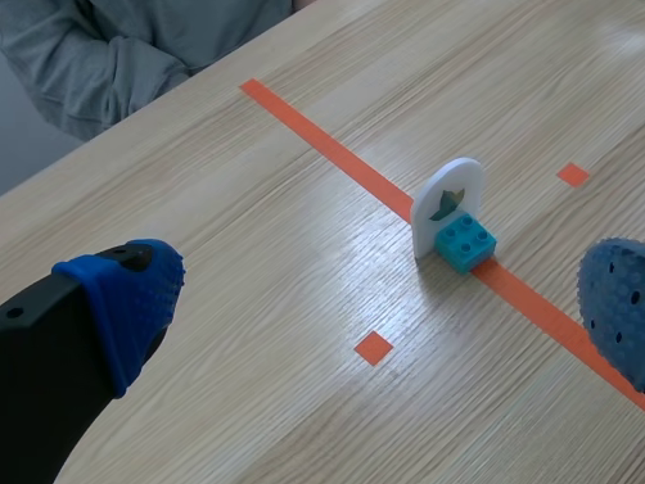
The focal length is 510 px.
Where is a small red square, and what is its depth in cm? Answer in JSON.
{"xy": [375, 347], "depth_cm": 35.6}
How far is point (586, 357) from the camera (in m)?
0.326
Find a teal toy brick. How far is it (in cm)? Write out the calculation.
Location: (463, 243)
Endpoints: (447, 226), (482, 261)
Apparent size = √((482 − 447)² + (261 − 226)²) = 49 px
True size ≈ 3.6 cm
Distance = focal length × true size / apparent size = 510 × 3.6 / 49 = 37.5 cm
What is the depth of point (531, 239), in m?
0.383
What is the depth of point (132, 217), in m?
0.471
